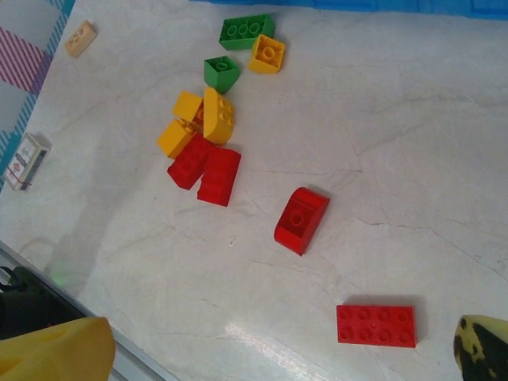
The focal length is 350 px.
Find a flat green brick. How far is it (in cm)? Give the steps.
Pixel: (245, 31)
Edges: (244, 16), (249, 49)
Size in pixels = sqrt((249 - 244)^2 + (49 - 16)^2) = 33 px
True size: about 4.0 cm
Distance = focal length * true size / size in pixels = 350 * 4.0 / 33 = 42.4 cm
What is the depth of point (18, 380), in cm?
6.2
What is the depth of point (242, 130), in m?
0.410
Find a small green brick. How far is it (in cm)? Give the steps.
Pixel: (221, 72)
Edges: (207, 59), (233, 85)
Size in pixels = sqrt((233 - 207)^2 + (85 - 59)^2) = 37 px
True size: about 4.4 cm
Distance = focal length * true size / size in pixels = 350 * 4.4 / 37 = 41.6 cm
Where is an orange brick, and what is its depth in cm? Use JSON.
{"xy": [266, 53], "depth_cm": 39.9}
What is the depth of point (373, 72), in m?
0.350
